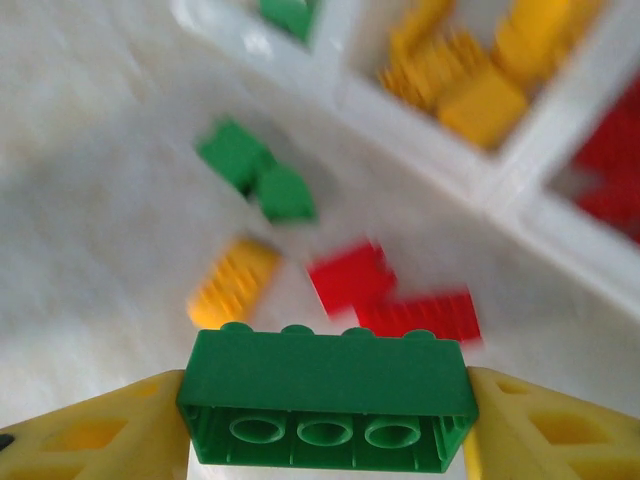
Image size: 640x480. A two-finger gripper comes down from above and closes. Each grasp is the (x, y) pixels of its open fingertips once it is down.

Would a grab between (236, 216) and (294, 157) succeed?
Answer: Yes

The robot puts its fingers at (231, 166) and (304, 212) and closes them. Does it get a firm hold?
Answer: No

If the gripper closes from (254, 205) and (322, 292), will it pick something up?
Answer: No

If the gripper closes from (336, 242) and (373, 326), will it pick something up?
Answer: Yes

